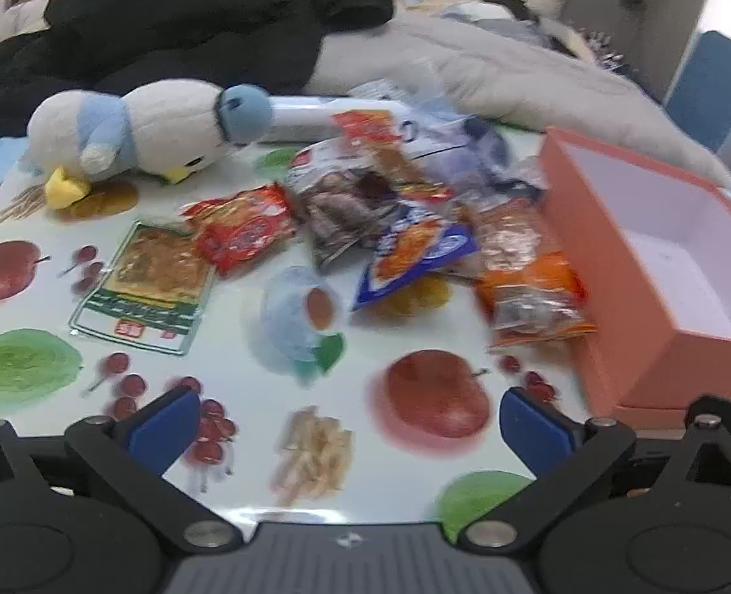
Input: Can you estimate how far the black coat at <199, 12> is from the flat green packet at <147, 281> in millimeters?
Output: 453 mm.
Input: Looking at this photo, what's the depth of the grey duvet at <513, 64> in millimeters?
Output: 875 mm.
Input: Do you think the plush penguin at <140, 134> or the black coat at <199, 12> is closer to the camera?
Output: The plush penguin.
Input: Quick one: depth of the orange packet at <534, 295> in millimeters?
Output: 410 mm.
